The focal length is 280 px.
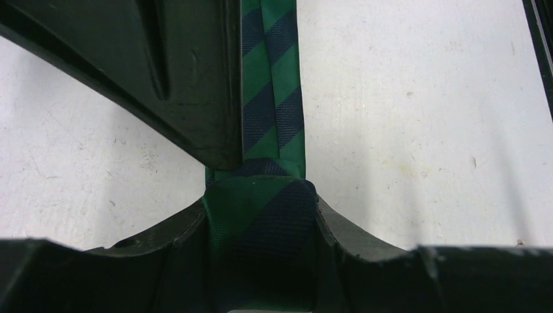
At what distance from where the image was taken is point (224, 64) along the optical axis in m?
0.079

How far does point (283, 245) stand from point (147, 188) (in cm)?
9.6

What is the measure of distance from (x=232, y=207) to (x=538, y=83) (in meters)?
0.224

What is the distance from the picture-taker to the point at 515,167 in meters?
0.171

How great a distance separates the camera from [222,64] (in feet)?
0.260

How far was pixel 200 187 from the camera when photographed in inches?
6.34

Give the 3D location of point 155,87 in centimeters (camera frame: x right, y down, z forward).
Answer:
(-3.4, -2.1, 8.0)

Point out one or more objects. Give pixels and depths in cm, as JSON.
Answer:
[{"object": "flat strip", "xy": [272, 85], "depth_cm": 16.6}]

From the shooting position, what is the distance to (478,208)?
0.533ft

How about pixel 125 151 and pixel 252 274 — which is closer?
pixel 252 274

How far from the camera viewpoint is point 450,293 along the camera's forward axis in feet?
0.099

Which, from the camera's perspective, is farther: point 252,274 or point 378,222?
point 378,222

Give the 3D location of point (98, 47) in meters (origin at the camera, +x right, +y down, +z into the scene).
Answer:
(-0.045, -0.029, 0.071)

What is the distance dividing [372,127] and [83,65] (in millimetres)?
151

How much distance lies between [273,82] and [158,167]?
84 millimetres

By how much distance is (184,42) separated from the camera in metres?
0.074

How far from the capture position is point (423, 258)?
0.035 meters

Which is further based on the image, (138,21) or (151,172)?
(151,172)
